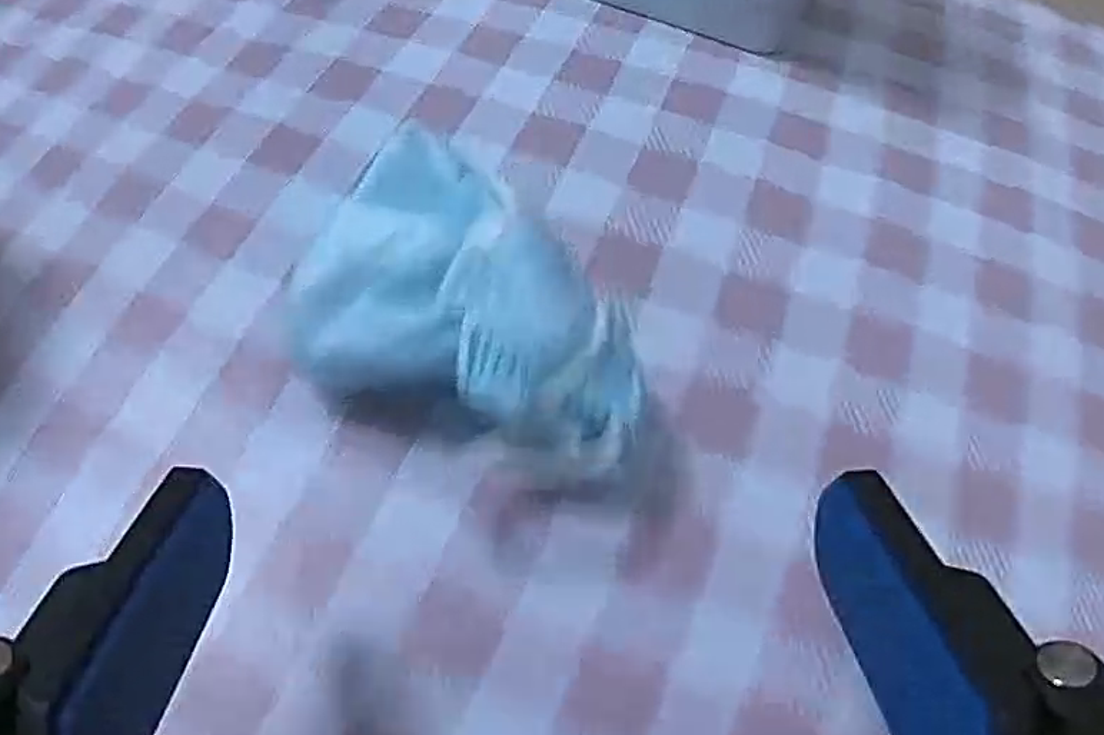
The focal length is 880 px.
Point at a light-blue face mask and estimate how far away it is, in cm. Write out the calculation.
Pixel: (426, 286)
Endpoints: (328, 225), (631, 444)
Apparent size = √((631 - 328)² + (444 - 225)²) = 374 px
Physical size ≈ 6.7 cm
Distance = focal length × physical size / apparent size = 880 × 6.7 / 374 = 15.8 cm
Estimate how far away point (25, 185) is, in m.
0.203
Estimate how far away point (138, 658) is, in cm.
8.2
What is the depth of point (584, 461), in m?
0.141
